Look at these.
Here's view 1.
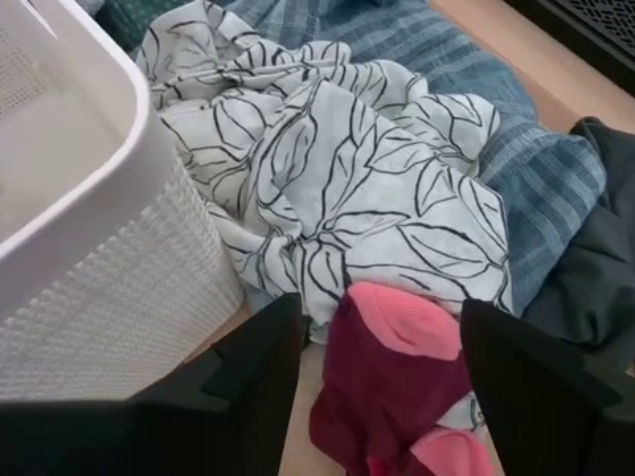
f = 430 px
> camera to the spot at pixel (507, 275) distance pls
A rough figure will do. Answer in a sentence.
The camera is separated from the spot at pixel (507, 275) by 20 cm.
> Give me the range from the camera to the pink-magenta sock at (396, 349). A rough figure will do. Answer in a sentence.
The estimated depth of the pink-magenta sock at (396, 349) from the camera is 18 cm.
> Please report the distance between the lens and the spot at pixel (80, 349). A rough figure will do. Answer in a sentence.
Seen from the camera, the spot at pixel (80, 349) lies at a depth of 17 cm.
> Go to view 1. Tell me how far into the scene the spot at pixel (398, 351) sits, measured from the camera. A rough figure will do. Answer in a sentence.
The estimated depth of the spot at pixel (398, 351) from the camera is 18 cm.
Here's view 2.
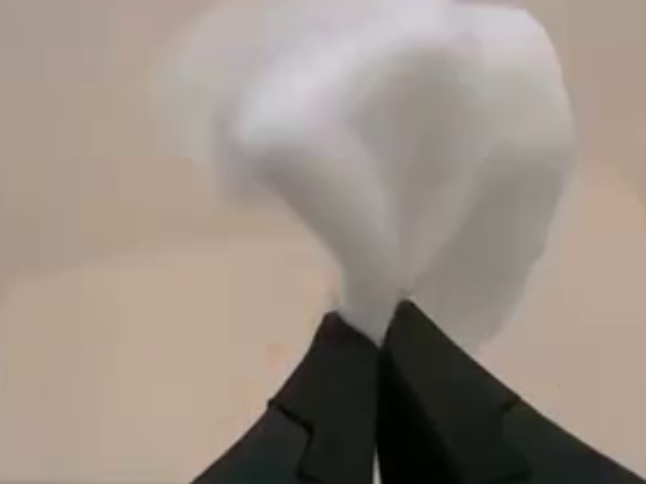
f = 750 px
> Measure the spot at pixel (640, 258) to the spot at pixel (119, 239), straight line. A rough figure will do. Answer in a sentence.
The actual distance between the spot at pixel (640, 258) and the spot at pixel (119, 239) is close to 26 cm.
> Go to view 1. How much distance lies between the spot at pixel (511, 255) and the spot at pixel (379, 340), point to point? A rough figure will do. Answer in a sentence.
The spot at pixel (511, 255) and the spot at pixel (379, 340) sit about 13 cm from each other.
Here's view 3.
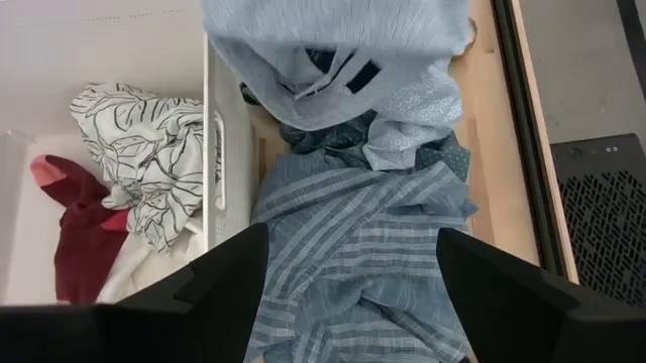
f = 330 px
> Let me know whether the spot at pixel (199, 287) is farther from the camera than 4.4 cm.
yes
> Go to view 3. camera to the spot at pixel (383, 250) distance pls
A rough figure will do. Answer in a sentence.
The scene depth at the spot at pixel (383, 250) is 37 cm.
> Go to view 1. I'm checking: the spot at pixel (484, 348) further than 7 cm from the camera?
yes
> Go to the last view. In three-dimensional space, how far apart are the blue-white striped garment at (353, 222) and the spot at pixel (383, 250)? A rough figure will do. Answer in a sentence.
From the blue-white striped garment at (353, 222) to the spot at pixel (383, 250) it is 5 cm.
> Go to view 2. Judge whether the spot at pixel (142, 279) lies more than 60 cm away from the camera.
no
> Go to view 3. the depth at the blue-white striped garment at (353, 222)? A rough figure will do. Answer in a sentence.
The blue-white striped garment at (353, 222) lies at roughly 35 cm from the camera.
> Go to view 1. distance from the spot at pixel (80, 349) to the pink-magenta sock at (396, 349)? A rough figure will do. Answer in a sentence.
The distance of the spot at pixel (80, 349) from the pink-magenta sock at (396, 349) is about 13 cm.
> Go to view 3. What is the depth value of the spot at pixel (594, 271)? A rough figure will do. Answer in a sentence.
From the look of it, the spot at pixel (594, 271) is 53 cm from the camera.
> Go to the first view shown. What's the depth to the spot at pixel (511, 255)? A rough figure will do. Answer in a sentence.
The z-distance from the camera to the spot at pixel (511, 255) is 27 cm.
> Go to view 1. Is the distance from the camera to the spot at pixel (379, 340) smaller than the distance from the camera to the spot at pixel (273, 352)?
no
